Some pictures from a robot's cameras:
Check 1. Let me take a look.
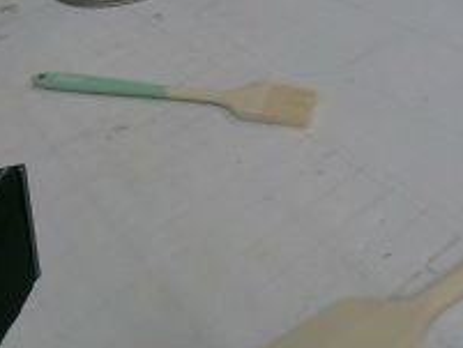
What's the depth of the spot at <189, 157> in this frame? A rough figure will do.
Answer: approx. 11in
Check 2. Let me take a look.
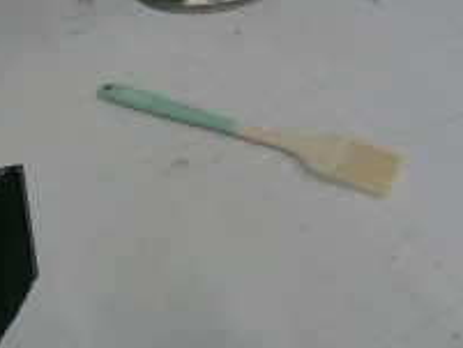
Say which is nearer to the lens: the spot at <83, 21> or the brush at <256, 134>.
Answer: the brush at <256, 134>
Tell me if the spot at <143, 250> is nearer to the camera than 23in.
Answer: yep
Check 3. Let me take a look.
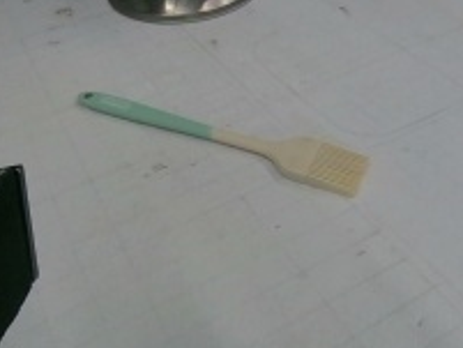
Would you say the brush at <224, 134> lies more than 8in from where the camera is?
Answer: yep
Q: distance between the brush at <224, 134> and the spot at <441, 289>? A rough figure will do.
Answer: approx. 6in
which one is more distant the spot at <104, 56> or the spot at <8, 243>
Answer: the spot at <104, 56>
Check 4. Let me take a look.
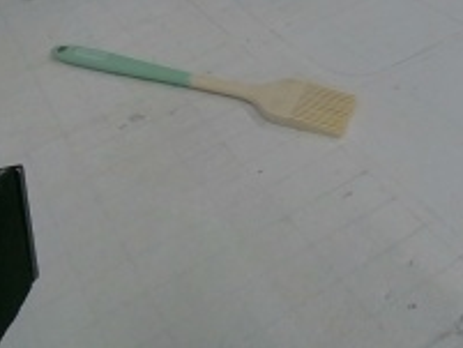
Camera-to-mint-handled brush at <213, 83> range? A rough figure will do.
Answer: approx. 12in
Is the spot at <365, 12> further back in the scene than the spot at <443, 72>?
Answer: yep
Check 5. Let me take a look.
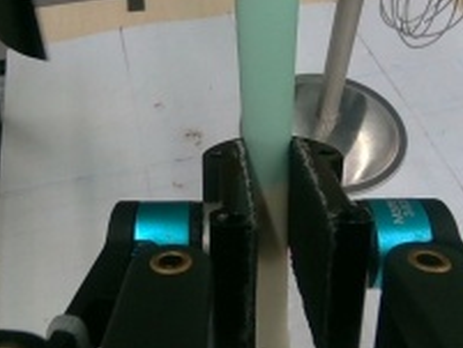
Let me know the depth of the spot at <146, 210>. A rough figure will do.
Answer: approx. 3in
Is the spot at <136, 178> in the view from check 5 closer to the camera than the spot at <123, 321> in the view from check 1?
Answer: nope
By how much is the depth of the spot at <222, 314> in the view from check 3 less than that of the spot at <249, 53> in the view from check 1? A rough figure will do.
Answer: 5in
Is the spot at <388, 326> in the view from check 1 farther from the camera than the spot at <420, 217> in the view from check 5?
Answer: yep
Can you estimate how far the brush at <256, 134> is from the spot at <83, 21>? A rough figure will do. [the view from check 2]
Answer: approx. 8in
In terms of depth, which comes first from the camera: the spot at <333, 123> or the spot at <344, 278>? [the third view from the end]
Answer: the spot at <344, 278>
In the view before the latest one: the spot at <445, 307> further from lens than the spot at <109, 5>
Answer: nope
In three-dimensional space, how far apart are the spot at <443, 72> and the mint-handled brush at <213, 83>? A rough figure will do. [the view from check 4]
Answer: approx. 5in
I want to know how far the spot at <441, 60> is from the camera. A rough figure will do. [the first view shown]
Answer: approx. 13in
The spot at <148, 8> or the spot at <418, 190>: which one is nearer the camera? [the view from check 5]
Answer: the spot at <418, 190>
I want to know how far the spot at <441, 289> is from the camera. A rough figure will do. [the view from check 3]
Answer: approx. 9in
